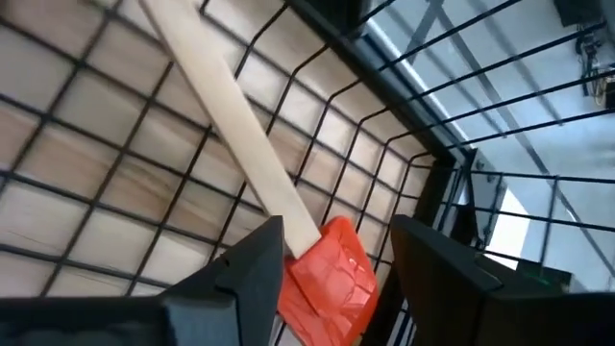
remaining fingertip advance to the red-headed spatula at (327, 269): 51 millimetres
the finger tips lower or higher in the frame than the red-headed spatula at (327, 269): higher
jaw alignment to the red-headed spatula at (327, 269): left by 4 millimetres, down by 58 millimetres
